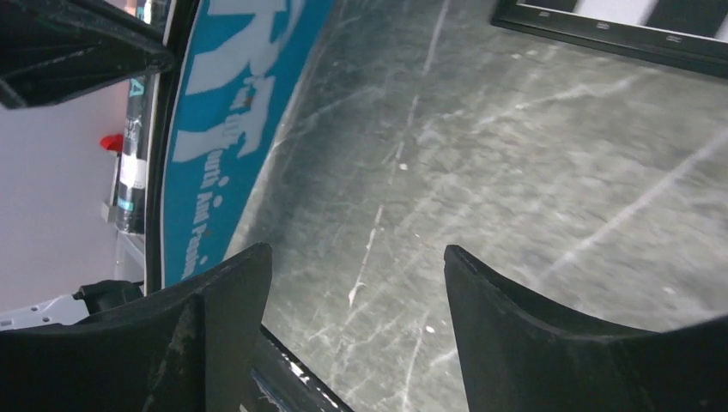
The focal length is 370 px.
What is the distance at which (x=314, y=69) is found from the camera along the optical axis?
382 mm

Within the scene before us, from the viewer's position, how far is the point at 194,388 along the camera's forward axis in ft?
0.279

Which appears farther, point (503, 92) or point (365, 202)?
point (365, 202)

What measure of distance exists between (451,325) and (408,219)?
3.79 inches

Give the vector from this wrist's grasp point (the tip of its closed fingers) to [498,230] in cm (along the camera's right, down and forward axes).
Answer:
(10.2, 0.1, 13.2)

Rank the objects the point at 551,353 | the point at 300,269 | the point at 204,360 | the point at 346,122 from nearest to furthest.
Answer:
1. the point at 551,353
2. the point at 204,360
3. the point at 346,122
4. the point at 300,269

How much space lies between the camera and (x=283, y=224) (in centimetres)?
42.9

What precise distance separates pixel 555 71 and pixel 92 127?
698mm

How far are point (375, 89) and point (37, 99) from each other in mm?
237

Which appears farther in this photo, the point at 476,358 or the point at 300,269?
the point at 300,269

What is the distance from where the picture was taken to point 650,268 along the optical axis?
0.227m

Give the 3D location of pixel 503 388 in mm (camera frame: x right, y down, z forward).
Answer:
(29, 41, 82)

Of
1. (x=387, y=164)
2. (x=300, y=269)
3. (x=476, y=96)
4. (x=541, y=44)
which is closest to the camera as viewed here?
(x=541, y=44)

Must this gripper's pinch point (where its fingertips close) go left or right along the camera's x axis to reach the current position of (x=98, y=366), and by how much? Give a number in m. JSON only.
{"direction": "left", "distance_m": 0.035}

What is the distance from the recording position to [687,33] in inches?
7.62

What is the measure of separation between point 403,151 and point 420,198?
44mm

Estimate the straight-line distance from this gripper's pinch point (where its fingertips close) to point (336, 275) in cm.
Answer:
24.3

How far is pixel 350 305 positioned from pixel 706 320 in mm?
271

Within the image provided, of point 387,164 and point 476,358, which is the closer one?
point 476,358

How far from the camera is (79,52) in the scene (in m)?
0.189

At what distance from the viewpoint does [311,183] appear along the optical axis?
1.303 ft

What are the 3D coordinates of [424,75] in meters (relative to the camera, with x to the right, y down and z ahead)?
(0.045, -0.107, 0.309)

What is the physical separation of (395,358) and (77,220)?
63.9 cm

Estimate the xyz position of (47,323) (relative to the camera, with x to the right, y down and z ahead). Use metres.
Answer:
(-0.352, 0.130, 0.402)

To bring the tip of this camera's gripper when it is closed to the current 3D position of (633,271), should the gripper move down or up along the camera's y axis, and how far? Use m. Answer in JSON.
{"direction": "down", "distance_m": 0.024}

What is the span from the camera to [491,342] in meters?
0.090

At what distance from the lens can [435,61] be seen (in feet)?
0.991
